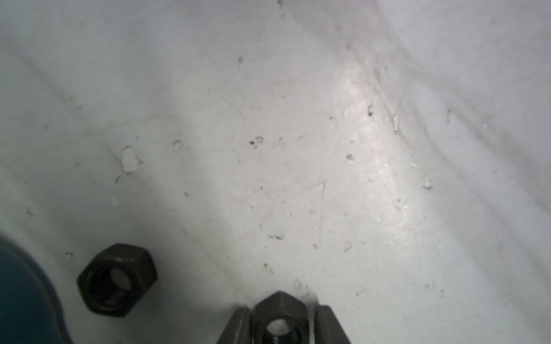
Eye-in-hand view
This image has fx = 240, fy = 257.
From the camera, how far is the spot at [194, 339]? 0.091 m
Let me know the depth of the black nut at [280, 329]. 0.093 m
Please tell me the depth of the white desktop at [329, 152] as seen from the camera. 0.088 m
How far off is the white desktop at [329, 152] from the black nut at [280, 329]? 0.069 m
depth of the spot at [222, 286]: 0.090 m
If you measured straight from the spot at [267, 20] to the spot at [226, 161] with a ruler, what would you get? 0.047 m
